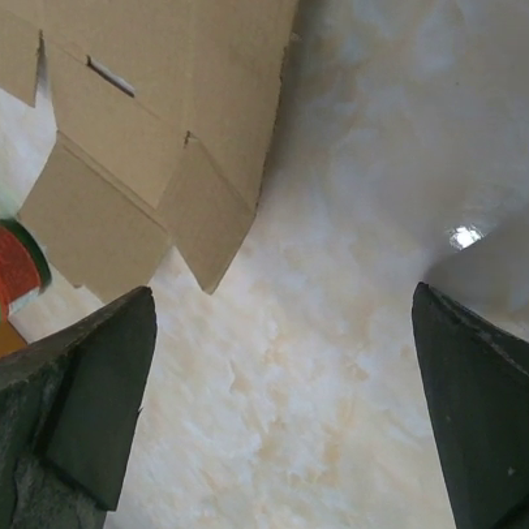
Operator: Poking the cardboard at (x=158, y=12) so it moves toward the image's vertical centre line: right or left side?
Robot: Left.
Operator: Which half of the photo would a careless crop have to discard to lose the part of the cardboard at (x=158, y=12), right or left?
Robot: Left.
